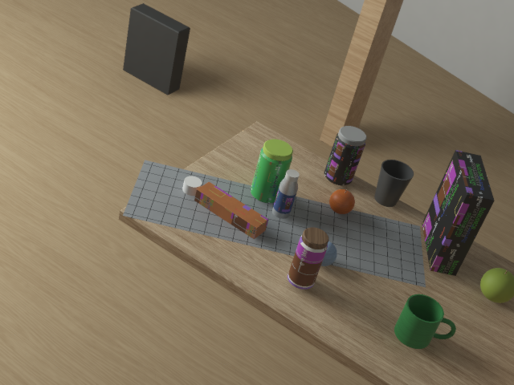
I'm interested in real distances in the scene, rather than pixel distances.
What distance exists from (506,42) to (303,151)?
85.23 inches

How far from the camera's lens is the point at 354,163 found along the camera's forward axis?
6.405 feet

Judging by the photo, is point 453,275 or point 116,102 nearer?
point 453,275

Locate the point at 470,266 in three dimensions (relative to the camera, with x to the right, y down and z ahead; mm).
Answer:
(505, 176, 1850)

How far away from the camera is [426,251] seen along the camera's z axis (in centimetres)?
185.8

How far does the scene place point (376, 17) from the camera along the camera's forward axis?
2.942m

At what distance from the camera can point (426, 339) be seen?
158.7cm

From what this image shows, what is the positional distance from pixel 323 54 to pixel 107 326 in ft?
7.076

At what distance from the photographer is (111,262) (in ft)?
8.193

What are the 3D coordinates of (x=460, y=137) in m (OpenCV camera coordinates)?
(0.941, -0.254, 3.611)

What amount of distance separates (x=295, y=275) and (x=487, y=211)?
44.0 cm

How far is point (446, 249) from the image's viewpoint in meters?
1.764

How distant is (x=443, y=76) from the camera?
4074 millimetres

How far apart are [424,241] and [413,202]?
1.254 m

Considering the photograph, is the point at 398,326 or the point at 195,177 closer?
the point at 398,326

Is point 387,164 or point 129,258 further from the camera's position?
point 129,258

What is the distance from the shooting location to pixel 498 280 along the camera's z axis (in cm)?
172.6
